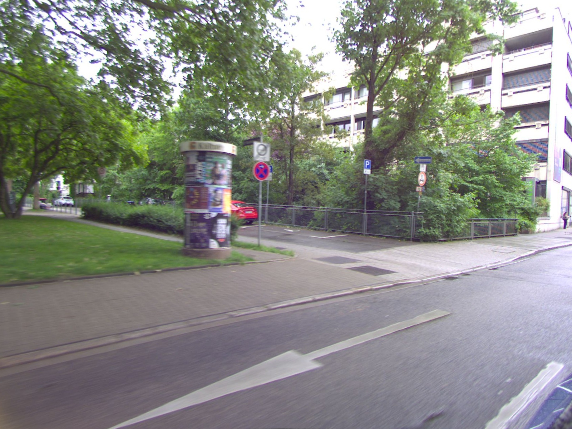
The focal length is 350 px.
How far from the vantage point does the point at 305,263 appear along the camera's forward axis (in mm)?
8953

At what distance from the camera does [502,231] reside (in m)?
21.7

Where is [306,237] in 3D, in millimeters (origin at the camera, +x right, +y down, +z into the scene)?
(884, 946, 15014)

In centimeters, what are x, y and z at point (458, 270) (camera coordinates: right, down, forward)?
(459, 145, 952)

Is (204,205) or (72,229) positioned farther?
(72,229)

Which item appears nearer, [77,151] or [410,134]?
[410,134]

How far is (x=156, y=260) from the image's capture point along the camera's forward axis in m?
7.78

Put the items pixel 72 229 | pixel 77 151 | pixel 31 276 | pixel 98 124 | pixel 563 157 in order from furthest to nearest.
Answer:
pixel 563 157 > pixel 77 151 > pixel 98 124 > pixel 72 229 > pixel 31 276

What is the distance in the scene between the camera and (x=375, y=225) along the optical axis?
17.7m

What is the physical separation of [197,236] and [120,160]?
626 inches

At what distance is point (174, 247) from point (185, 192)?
165 cm

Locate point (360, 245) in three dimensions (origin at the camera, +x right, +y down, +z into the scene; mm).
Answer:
(2718, 1079, 12984)

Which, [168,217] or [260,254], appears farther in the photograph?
[168,217]

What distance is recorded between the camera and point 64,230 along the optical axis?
13569mm

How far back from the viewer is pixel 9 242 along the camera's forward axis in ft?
29.4

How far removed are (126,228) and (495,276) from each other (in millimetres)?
14365

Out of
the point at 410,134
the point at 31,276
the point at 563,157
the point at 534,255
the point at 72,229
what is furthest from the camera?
the point at 563,157

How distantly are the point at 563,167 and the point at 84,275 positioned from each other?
3953cm

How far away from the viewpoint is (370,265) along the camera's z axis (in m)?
9.15

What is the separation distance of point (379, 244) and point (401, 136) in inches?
249

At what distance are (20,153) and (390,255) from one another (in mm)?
23283

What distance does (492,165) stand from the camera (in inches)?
801

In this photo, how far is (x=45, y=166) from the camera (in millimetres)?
23876
